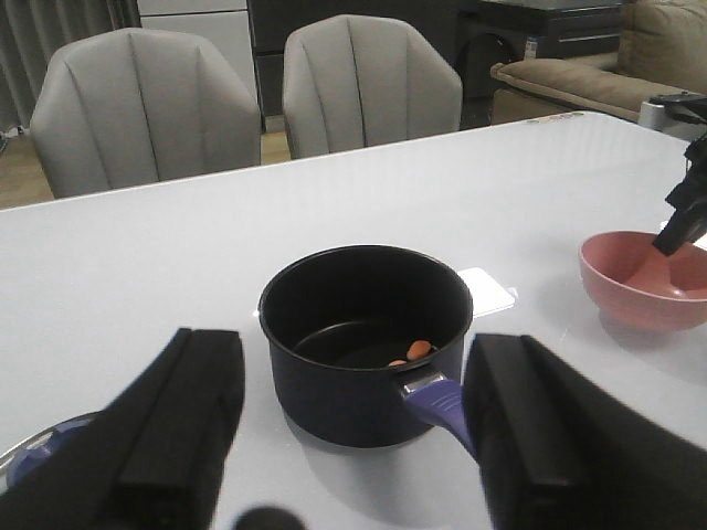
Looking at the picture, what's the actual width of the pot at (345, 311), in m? 0.136 m.
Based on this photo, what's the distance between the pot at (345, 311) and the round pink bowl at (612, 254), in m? 0.278 m.
